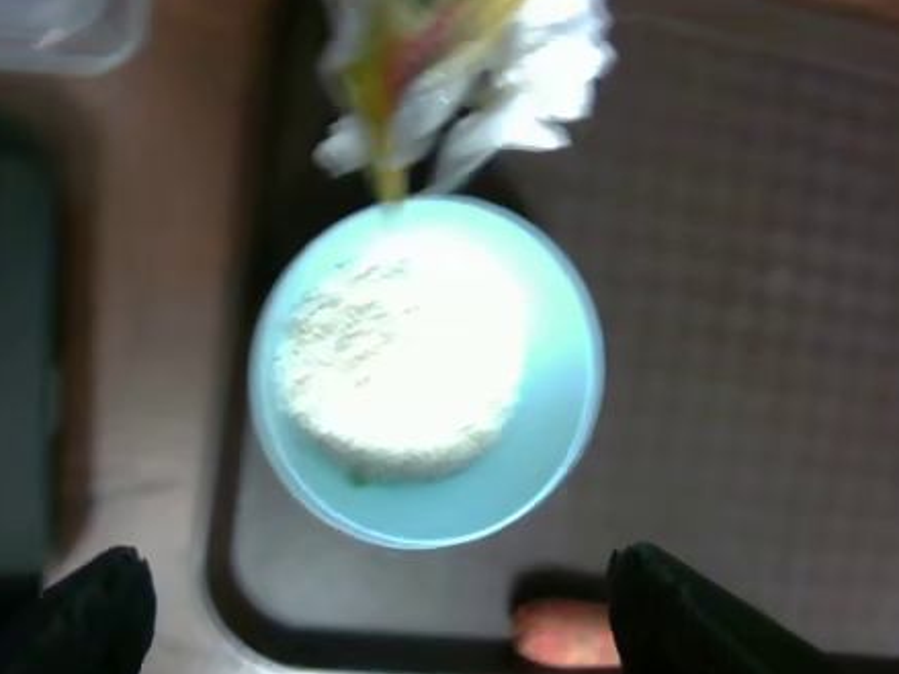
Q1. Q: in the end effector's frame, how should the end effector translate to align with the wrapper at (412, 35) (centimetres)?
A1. Correction is 1.2 centimeters right and 6.8 centimeters up.

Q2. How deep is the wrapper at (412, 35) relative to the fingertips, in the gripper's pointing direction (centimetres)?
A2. Approximately 17.1 centimeters.

